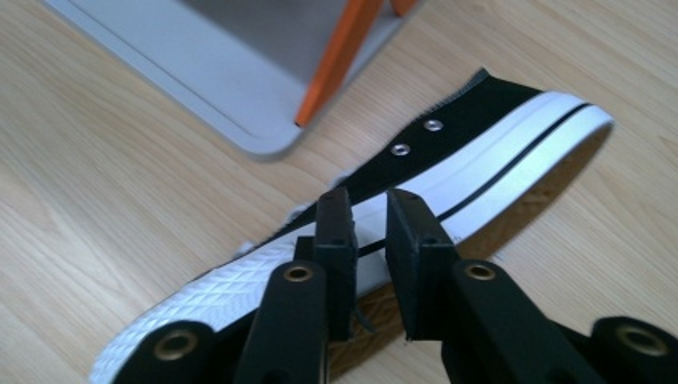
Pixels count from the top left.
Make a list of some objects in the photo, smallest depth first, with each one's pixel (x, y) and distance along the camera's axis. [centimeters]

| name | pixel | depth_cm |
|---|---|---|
| orange wooden leg | [357, 18] | 16.8 |
| gray plastic tray | [243, 68] | 21.7 |

